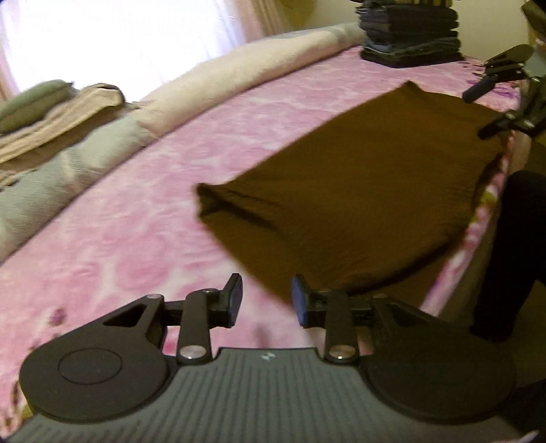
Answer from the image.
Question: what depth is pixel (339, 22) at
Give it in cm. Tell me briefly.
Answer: The picture puts pixel (339, 22) at a depth of 168 centimeters.

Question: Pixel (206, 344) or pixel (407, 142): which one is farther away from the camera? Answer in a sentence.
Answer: Between pixel (206, 344) and pixel (407, 142), the one lying at greater depth is pixel (407, 142).

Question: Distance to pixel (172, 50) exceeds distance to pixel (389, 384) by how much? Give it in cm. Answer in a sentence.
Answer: The depth of pixel (172, 50) minus the depth of pixel (389, 384) comes out to 127 centimeters.

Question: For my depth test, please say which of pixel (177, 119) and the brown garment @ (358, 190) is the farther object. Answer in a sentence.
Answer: Comparing the brown garment @ (358, 190) and pixel (177, 119), the more distant object is pixel (177, 119).

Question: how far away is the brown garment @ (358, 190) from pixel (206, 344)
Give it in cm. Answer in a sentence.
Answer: Taking depth into account, pixel (206, 344) and the brown garment @ (358, 190) are 22 centimeters apart.

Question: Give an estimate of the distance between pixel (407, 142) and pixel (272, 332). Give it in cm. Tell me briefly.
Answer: The Euclidean distance from pixel (407, 142) to pixel (272, 332) measures 26 centimeters.

